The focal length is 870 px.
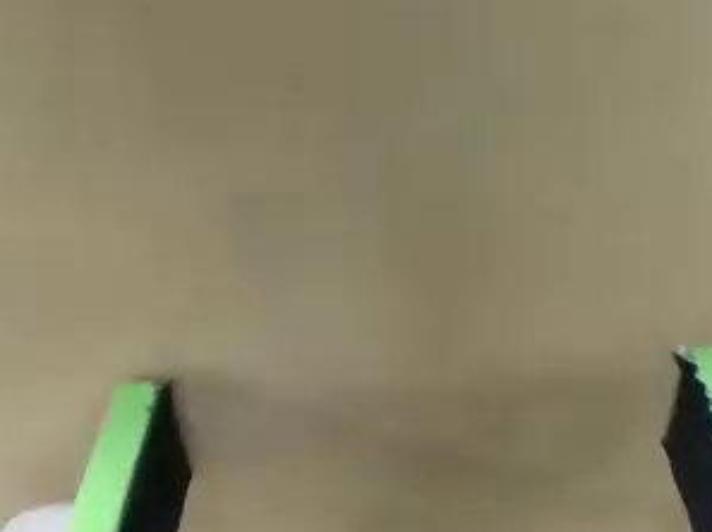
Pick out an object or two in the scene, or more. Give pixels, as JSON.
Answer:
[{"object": "lid", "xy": [384, 109]}]

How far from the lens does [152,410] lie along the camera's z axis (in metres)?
0.132

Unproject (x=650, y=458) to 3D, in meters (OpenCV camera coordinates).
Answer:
(0.050, 0.034, 0.142)

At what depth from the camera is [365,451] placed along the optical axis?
14.4 cm

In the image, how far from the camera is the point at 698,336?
0.127 m

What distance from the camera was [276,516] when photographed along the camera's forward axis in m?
0.154

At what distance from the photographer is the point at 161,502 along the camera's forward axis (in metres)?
0.131

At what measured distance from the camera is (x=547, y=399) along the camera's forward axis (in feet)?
0.442

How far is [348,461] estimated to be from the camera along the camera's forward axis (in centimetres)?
14.5

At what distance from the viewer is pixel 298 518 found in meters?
0.154

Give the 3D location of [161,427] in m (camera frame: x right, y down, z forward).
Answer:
(-0.031, 0.026, 0.134)
